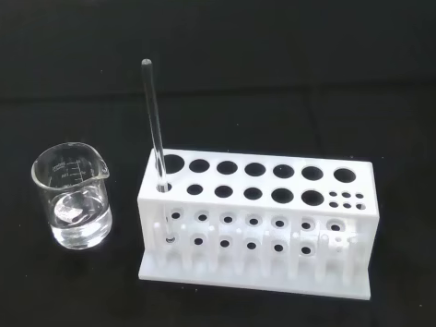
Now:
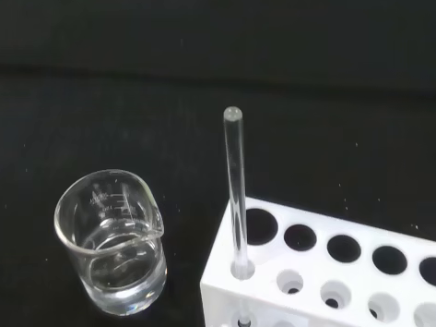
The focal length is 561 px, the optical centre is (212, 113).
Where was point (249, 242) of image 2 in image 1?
[167, 172]
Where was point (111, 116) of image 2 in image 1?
[54, 127]
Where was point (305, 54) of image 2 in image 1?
[196, 70]
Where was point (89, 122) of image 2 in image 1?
[37, 133]
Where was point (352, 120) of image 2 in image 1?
[233, 109]
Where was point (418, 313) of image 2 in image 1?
[273, 194]
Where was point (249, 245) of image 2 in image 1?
[167, 174]
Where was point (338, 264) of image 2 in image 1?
[224, 175]
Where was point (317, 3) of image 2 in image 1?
[201, 36]
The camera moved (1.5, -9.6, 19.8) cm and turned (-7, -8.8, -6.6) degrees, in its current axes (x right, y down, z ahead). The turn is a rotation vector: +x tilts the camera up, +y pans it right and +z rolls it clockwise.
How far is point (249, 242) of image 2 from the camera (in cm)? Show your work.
Match in image 1: (167, 172)
Lens distortion: small
Corrected for the turn = (167, 172) rotated by (7, 8.8, 6.6) degrees = (251, 103)
Disparity in y = 103 − 242 = -139 px
Pixels from centre = 103 − 113 = -10 px
Depth = (focal length × move down − pixels from centre × move ahead) / disparity = (561 × (-9.6) − (-10) × 19.8) / (-139) = (-5385.6 − (-198)) / (-139) = -5187.6 / (-139) = 37.3 cm
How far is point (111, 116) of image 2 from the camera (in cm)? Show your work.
Match in image 1: (54, 127)
Lens distortion: small
Corrected for the turn = (54, 127) rotated by (7, 8.8, 6.6) degrees = (146, 46)
Disparity in y = 46 − 116 = -70 px
Pixels from centre = 46 − 113 = -67 px
Depth = (focal length × move down − pixels from centre × move ahead) / disparity = (561 × (-9.6) − (-67) × 19.8) / (-70) = (-5385.6 − (-1326.6)) / (-70) = -4059 / (-70) = 58.0 cm
